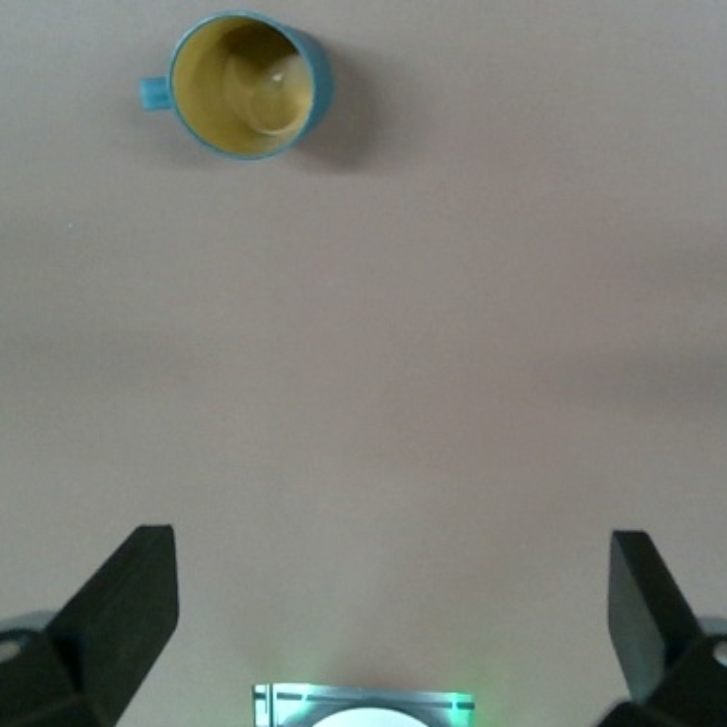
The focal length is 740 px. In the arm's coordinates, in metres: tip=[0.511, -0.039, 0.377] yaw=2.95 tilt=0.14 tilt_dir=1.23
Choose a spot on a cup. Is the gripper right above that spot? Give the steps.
Cup: at (247, 84)
Going straight down, the gripper lands at: (440, 224)
Offset right in the image ~ -0.131 m
Offset up in the image ~ 0.100 m
Image right, in the arm's axes = (cos(yaw), sin(yaw)) = (cos(2.95), sin(2.95)) = (-0.982, 0.190)
Image up, in the arm's axes = (-sin(yaw), cos(yaw)) = (-0.190, -0.982)
Move = offset right * image right + offset up * image up = -0.131 * (-0.982, 0.190) + 0.100 * (-0.190, -0.982) = (0.110, -0.123) m
Target = tip + move = (0.511, -0.039) + (0.110, -0.123) = (0.621, -0.162) m
Distance to move = sqrt(0.110**2 + (-0.123)**2) = 0.165 m
Lined up (within 0.02 m)? 0.165 >= 0.02, so no
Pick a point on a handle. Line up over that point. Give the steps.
Handle: at (153, 88)
Going straight down, the gripper lands at: (440, 224)
Offset right in the image ~ -0.170 m
Offset up in the image ~ 0.098 m
Image right, in the arm's axes = (cos(yaw), sin(yaw)) = (cos(2.95), sin(2.95)) = (-0.982, 0.190)
Image up, in the arm's axes = (-sin(yaw), cos(yaw)) = (-0.190, -0.982)
Move = offset right * image right + offset up * image up = -0.170 * (-0.982, 0.190) + 0.098 * (-0.190, -0.982) = (0.148, -0.129) m
Target = tip + move = (0.511, -0.039) + (0.148, -0.129) = (0.659, -0.168) m
Distance to move = sqrt(0.148**2 + (-0.129)**2) = 0.196 m
Lined up before the move (within 0.02 m)? 0.196 >= 0.02, so no
